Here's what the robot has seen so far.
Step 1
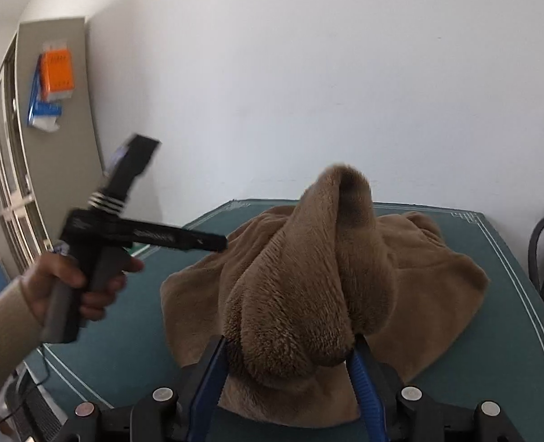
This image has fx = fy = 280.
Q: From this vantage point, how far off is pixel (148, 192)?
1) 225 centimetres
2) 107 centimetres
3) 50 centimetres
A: 2
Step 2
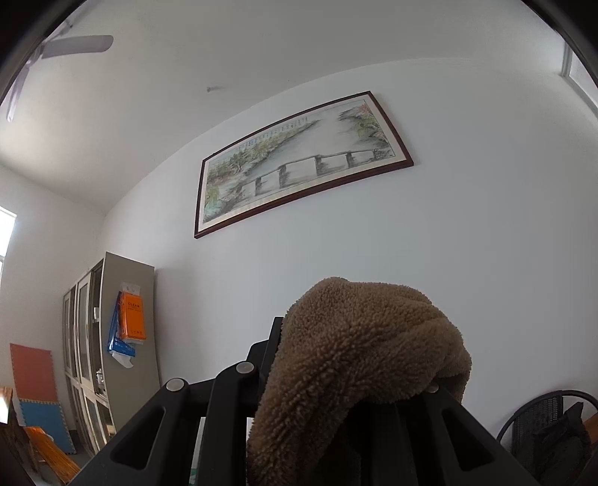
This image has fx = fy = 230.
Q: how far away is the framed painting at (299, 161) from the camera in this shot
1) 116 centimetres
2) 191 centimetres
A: 1
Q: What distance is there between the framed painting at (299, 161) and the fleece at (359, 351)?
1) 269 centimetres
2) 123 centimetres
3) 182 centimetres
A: 2
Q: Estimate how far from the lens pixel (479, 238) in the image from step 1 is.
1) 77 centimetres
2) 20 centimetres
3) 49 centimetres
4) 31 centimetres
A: 3
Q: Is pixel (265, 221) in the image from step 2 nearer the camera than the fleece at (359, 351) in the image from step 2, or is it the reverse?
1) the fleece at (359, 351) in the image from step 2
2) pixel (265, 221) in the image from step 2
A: 1
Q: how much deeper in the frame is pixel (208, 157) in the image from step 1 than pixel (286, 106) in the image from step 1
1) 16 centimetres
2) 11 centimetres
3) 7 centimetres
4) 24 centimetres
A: 1
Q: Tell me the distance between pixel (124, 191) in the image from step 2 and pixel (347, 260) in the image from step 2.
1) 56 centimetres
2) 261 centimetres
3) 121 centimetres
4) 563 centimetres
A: 2
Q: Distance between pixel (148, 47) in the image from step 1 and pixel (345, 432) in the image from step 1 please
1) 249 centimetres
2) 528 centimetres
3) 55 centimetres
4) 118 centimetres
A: 4
